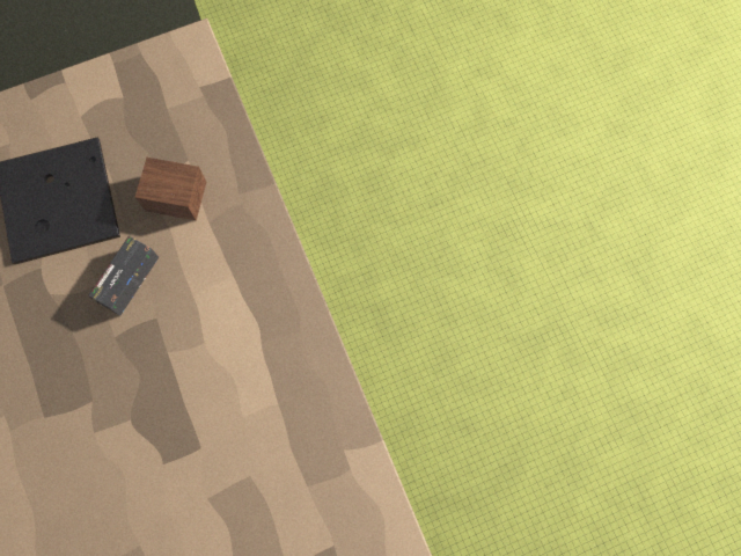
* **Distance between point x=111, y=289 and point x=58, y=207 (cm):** 14.1
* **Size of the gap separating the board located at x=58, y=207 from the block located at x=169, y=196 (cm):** 3.6
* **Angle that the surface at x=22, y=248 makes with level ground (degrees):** 0
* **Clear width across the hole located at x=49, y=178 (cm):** 1.3
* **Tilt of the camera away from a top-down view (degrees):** 15
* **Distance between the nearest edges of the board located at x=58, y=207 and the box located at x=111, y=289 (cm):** 2.4
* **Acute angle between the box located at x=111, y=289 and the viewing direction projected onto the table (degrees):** 28
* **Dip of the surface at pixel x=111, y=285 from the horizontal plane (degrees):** 0
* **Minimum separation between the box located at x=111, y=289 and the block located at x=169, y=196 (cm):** 4.4
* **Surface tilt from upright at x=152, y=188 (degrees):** 90
